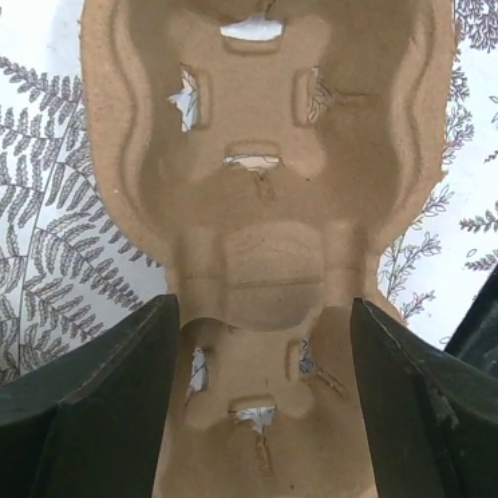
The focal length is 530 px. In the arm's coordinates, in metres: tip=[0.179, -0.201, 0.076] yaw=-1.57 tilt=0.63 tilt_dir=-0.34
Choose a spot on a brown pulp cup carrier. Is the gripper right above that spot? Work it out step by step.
Brown pulp cup carrier: at (269, 208)
Spot straight below the gripper: (252, 289)
Offset right in the image ≈ 0.008 m
Offset up in the image ≈ 0.023 m
Image right, in the arm's axes = (cos(yaw), sin(yaw)) = (cos(-1.57), sin(-1.57)) = (0.001, -1.000)
Image up, in the arm's axes = (-sin(yaw), cos(yaw)) = (1.000, 0.001)
Move = offset right * image right + offset up * image up = 0.008 * (0.001, -1.000) + 0.023 * (1.000, 0.001) = (0.023, -0.008) m
Target = tip + move = (0.179, -0.201) + (0.023, -0.008) = (0.202, -0.209) m
Length of the move = sqrt(0.023^2 + (-0.008)^2) = 0.024 m
Lined up (within 0.02 m)? 0.024 >= 0.02, so no
